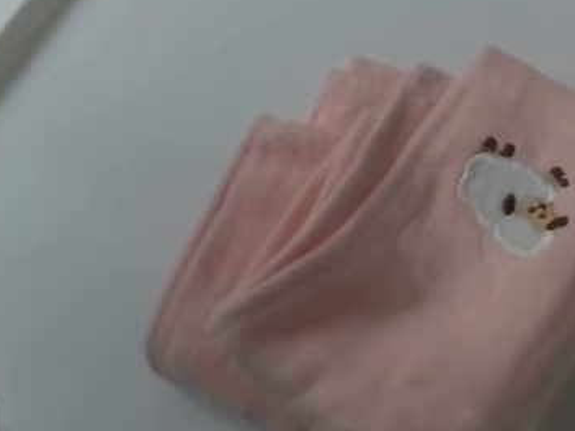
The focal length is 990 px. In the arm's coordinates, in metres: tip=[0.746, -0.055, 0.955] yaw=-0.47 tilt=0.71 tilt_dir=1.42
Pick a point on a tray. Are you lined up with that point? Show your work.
Tray: at (118, 36)
Where the gripper would land if it went straight down: (505, 402)
Error right in the image: about -0.163 m
Error up in the image: about 0.155 m
Image right, in the arm's axes = (cos(yaw), sin(yaw)) = (cos(-0.47), sin(-0.47)) = (0.892, -0.453)
Image up, in the arm's axes = (-sin(yaw), cos(yaw)) = (0.453, 0.892)
Move = error right * image right + error up * image up = -0.163 * (0.892, -0.453) + 0.155 * (0.453, 0.892) = (-0.075, 0.212) m
Goal = tip + move = (0.746, -0.055) + (-0.075, 0.212) = (0.671, 0.157) m
Length of the move = sqrt((-0.075)^2 + 0.212^2) = 0.225 m
Lined up (within 0.02 m)? 0.225 >= 0.02, so no
